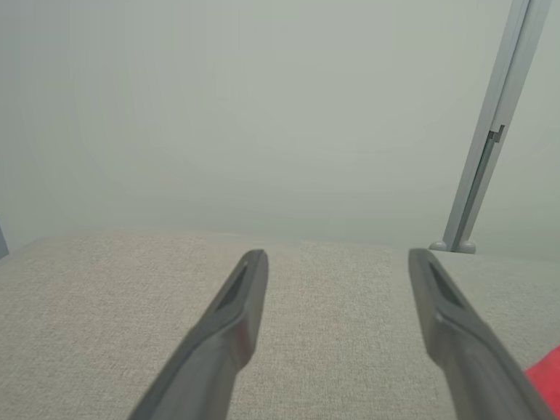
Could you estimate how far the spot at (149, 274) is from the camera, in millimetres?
Roughly 383 millimetres.
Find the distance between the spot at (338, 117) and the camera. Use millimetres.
About 642 millimetres.
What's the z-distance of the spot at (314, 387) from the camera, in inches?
Its depth is about 9.8 inches.
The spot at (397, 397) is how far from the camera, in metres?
0.240 metres from the camera.
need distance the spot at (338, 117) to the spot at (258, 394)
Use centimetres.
Looks like 50.5 centimetres.
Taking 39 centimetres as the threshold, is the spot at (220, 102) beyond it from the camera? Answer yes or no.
yes
